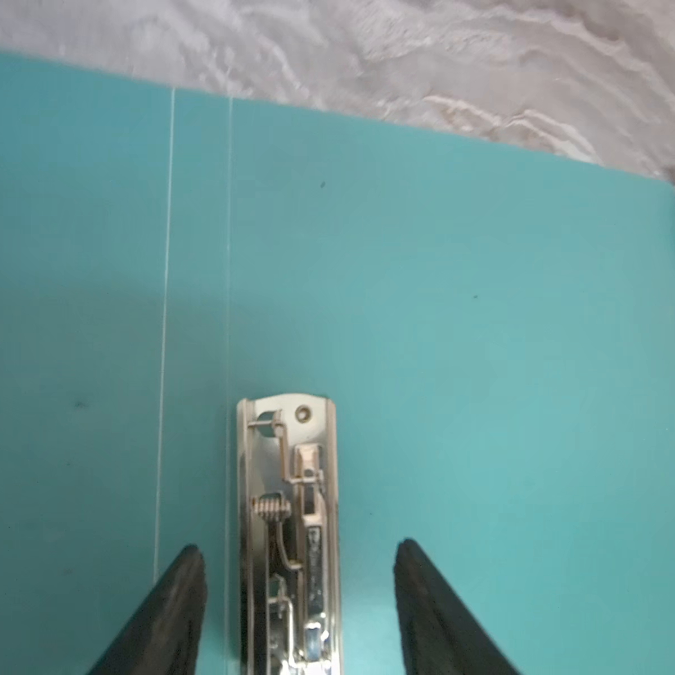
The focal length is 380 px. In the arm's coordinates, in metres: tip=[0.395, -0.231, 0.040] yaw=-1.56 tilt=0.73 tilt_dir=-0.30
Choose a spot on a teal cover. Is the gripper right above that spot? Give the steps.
Teal cover: pixel (67, 256)
Where the gripper would land: (279, 547)
Error right in the image ≈ -0.067 m
Error up in the image ≈ 0.082 m
Image right, in the arm's axes = (cos(yaw), sin(yaw)) = (cos(-1.56), sin(-1.56)) = (0.011, -1.000)
Image up, in the arm's axes = (-sin(yaw), cos(yaw)) = (1.000, 0.011)
Move = error right × image right + error up × image up = -0.067 × (0.011, -1.000) + 0.082 × (1.000, 0.011) = (0.081, 0.068) m
New position = tip + move = (0.395, -0.231) + (0.081, 0.068) = (0.476, -0.163) m
Length of the move = √(0.081² + 0.068²) = 0.106 m
Lined up (within 0.02 m)? 0.106 ≥ 0.02, so no
